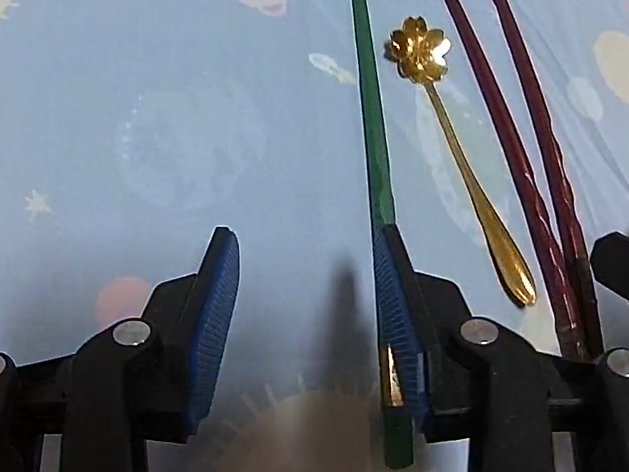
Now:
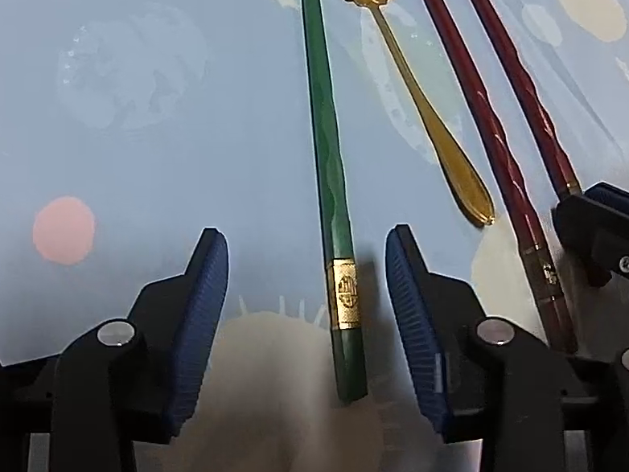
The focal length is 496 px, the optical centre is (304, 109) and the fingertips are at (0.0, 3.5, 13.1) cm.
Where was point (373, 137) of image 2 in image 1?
[427, 222]
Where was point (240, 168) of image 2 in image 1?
[299, 251]
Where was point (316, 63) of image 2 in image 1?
[373, 141]
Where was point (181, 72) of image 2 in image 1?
[241, 150]
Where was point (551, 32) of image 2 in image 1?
[593, 106]
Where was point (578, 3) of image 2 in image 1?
[618, 73]
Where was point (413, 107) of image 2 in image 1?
[465, 189]
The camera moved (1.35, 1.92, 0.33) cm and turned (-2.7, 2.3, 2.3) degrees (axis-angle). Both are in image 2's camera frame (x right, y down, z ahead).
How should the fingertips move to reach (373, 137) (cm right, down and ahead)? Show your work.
Match in image 1: (427, 222)
Lens distortion: small
With the camera's turn undone = (427, 222) rotated by (2.7, -2.3, -2.3) degrees = (409, 192)
Parallax in y = 192 − 137 = 55 px
Pixels from centre = 192 − 109 = 83 px
Depth = (focal length × move down − pixels from centre × move ahead) / parallax = (496 × 1.92 − 83 × 0.33) / 55 = (952.32 − 27.39) / 55 = 924.93 / 55 = 16.8 cm
Right of the camera = (x − centre x) × depth / focal length = (373 − 304) × 16.8 / 496 = 2.3 cm
Down from the camera = (y − centre y) × depth / focal length = (137 − 109) × 16.8 / 496 = 0.9 cm
From the fingertips = (right, down, depth) − fingertips = (2.3, 0.9, 16.8) − (0.0, 3.5, 13.1) = (2.3, -2.6, 3.7) cm
Between the fingers? no
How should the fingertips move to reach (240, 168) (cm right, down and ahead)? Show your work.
Match in image 1: (299, 251)
Lens distortion: small
With the camera's turn undone = (299, 251) rotated by (2.7, -2.3, -2.3) degrees = (284, 227)
Parallax in y = 227 − 168 = 59 px
Pixels from centre = 227 − 109 = 118 px
Depth = (focal length × move down − pixels from centre × move ahead) / parallax = (496 × 1.92 − 118 × 0.33) / 59 = (952.32 − 38.94) / 59 = 913.38 / 59 = 15.5 cm
Right of the camera = (x − centre x) × depth / focal length = (240 − 304) × 15.5 / 496 = -2.0 cm
Down from the camera = (y − centre y) × depth / focal length = (168 − 109) × 15.5 / 496 = 1.8 cm
From the fingertips = (right, down, depth) − fingertips = (-2.0, 1.8, 15.5) − (0.0, 3.5, 13.1) = (-2.0, -1.7, 2.4) cm
Between the fingers? no
